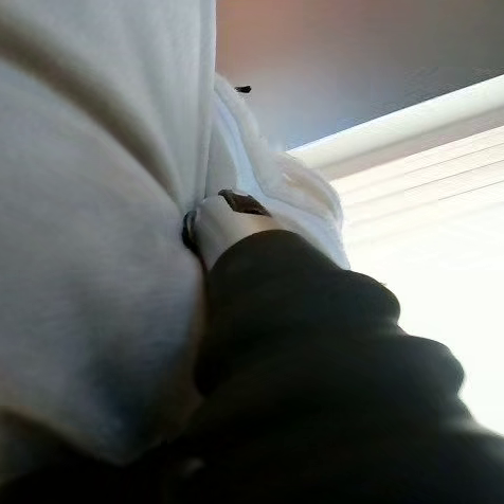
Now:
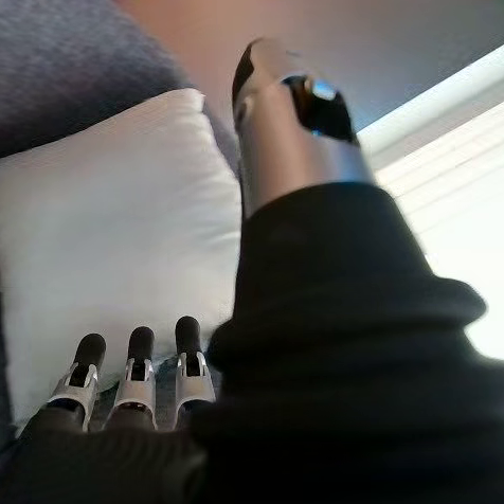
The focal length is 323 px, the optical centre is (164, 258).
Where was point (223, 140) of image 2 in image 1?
hidden
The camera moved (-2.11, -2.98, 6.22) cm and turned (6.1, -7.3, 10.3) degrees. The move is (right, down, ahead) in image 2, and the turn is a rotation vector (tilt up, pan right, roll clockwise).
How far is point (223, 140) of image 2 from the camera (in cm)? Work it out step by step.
Same point in image 1: hidden, so can't triangulate
Estimated depth ≈ 64.3 cm
